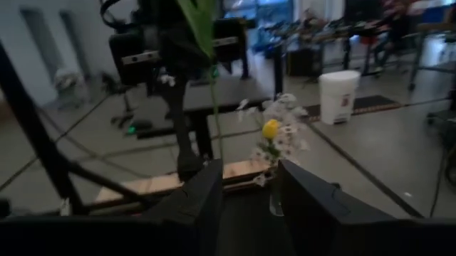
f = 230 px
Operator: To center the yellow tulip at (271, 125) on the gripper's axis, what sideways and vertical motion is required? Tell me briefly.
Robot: Shift 7.8 centimetres right and 11.2 centimetres down.
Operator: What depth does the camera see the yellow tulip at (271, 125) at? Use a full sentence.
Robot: The distance between the lens and the yellow tulip at (271, 125) is 49.8 centimetres.
